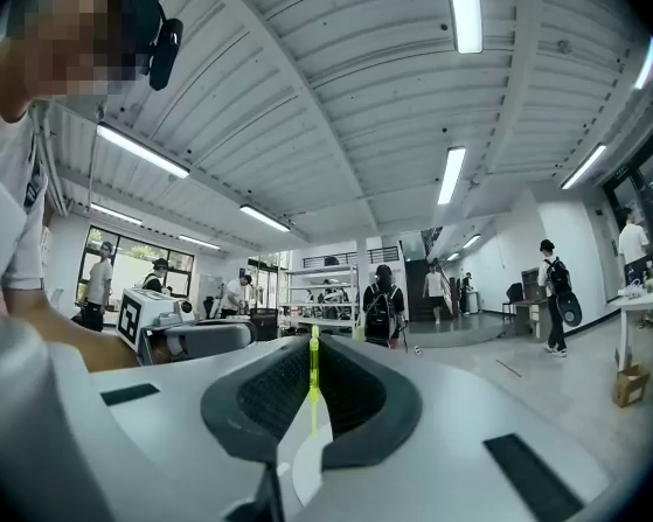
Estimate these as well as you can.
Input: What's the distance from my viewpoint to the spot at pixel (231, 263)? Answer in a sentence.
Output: The depth of the spot at pixel (231, 263) is 5.76m.
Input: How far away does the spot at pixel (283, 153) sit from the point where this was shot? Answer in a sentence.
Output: Relative to the camera, the spot at pixel (283, 153) sits at a depth of 2.03m.
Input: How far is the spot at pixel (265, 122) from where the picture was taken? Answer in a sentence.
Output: Relative to the camera, the spot at pixel (265, 122) sits at a depth of 1.54m.
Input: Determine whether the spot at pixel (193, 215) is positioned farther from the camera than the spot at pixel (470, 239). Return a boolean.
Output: false
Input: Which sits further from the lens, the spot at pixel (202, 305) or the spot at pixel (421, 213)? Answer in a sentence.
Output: Between the spot at pixel (421, 213) and the spot at pixel (202, 305), the greater distance from the camera belongs to the spot at pixel (202, 305).
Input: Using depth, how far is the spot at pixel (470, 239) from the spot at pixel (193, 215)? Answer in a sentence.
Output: The distance from the spot at pixel (470, 239) to the spot at pixel (193, 215) is 7.50m.
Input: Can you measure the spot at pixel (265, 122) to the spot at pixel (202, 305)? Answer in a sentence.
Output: The spot at pixel (265, 122) and the spot at pixel (202, 305) are 5.56m apart.
